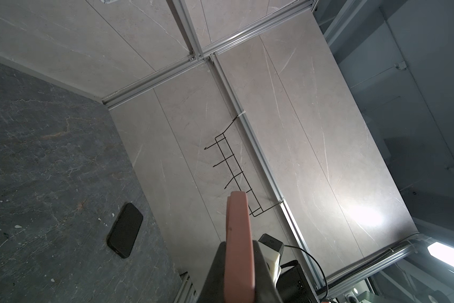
Q: How broad is the black phone at column 122, row 237?
A: 7.5 centimeters
Q: What's the range from the camera to the black phone at column 122, row 237?
A: 48.8 centimeters
Q: The length of the black phone at column 122, row 237 is what?
A: 14.5 centimeters
